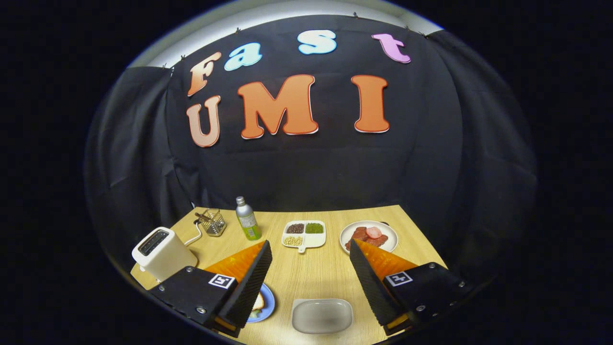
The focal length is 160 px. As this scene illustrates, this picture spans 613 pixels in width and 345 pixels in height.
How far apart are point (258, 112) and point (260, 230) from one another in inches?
22.40

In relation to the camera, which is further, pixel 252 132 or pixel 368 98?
pixel 252 132

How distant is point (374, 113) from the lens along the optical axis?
0.557 metres

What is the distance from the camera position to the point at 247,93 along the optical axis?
0.568m

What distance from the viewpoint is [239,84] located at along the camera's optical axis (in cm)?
55.5

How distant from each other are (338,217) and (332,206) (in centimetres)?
12.0

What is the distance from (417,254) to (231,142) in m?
0.930

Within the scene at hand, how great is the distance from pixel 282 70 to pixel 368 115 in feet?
1.427

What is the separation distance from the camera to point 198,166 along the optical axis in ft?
2.730

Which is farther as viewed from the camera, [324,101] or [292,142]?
[292,142]

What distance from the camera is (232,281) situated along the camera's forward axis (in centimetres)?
6.5

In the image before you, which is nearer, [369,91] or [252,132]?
[369,91]

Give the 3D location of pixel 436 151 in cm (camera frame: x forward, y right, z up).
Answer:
(55.9, 59.7, 15.2)

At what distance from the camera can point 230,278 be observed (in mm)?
68

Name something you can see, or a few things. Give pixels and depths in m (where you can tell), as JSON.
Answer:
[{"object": "wire basket", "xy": [212, 223]}, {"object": "round plate", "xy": [368, 236], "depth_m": 0.447}, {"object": "white toaster", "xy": [162, 252]}, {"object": "blue plate", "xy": [266, 303]}, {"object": "green-labelled metal bottle", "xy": [247, 218], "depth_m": 0.472}, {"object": "wooden table", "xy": [311, 275], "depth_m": 0.353}]

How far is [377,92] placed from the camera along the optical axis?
0.517 m

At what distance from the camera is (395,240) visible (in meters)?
0.421

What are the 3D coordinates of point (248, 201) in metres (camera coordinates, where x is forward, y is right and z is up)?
(0.820, -0.346, -0.144)
